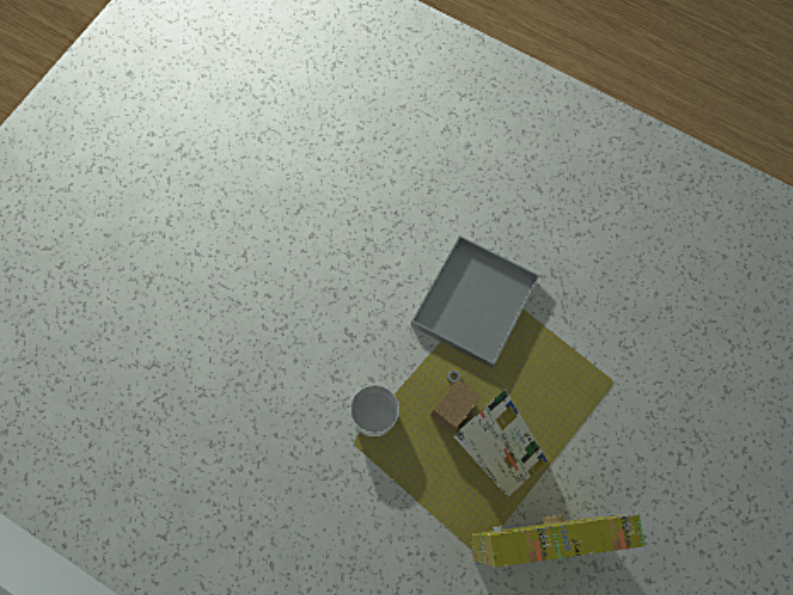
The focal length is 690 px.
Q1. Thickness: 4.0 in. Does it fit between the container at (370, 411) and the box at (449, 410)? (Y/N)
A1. N

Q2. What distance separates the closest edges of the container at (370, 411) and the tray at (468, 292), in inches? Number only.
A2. 4.9

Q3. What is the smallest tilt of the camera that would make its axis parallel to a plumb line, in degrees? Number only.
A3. 19

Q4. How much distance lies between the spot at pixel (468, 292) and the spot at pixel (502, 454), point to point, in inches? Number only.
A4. 11.2

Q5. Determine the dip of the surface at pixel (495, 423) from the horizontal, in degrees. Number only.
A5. 39

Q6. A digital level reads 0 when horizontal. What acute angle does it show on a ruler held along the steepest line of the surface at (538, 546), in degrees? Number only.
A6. 0

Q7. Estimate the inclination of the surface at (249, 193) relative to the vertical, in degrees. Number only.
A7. 90

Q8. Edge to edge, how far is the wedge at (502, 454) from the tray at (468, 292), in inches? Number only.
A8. 2.2

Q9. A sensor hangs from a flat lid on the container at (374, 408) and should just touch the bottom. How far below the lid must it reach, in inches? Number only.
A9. 2.0

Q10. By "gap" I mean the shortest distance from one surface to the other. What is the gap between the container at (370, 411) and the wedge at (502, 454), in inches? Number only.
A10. 3.8

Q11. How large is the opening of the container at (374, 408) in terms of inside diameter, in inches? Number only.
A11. 2.9

